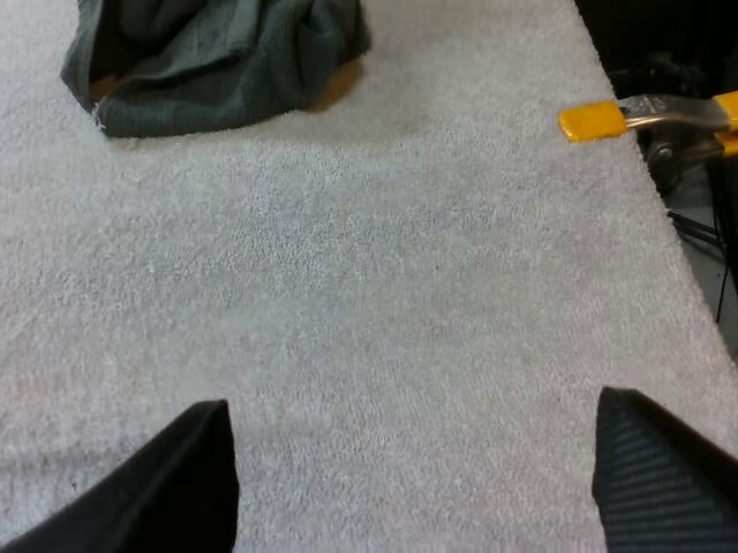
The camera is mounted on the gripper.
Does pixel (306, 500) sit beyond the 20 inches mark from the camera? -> No
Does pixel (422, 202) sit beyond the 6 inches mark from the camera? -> Yes
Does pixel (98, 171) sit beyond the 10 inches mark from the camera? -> Yes
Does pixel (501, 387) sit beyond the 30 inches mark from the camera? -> No
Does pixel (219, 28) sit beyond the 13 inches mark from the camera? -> Yes
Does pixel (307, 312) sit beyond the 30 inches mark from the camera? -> No
